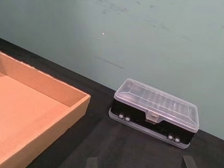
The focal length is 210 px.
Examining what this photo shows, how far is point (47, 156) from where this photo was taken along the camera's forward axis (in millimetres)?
268

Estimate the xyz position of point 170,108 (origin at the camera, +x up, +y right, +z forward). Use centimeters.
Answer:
(-4.3, 10.4, 36.2)

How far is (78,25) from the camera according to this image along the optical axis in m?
0.75

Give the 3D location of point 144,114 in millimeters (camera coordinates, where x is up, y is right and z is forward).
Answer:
(-53, 56, 353)

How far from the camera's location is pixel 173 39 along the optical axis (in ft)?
2.10

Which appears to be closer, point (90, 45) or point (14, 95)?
point (14, 95)

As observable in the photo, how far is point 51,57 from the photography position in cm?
84.5

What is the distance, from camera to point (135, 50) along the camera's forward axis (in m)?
0.70

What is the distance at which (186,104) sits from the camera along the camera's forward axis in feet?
1.30

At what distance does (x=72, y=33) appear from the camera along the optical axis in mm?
770

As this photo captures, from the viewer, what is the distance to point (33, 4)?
0.79 m

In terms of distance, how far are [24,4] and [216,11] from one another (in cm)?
67.5

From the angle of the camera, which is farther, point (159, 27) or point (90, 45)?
point (90, 45)

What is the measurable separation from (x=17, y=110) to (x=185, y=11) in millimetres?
520

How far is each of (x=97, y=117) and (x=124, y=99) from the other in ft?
0.19

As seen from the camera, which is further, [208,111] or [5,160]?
[208,111]

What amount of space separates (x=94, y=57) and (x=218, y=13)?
42.5 centimetres
